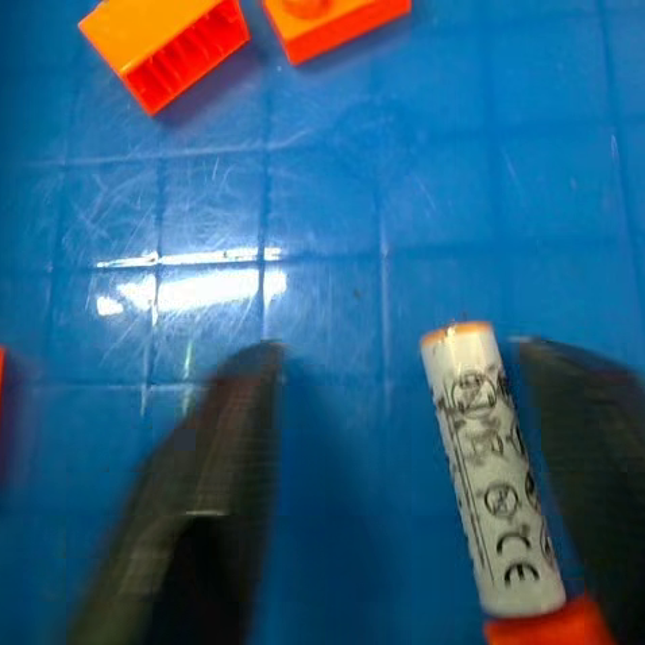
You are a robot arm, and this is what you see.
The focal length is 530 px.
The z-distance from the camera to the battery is 3 inches.
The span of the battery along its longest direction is 2 inches.
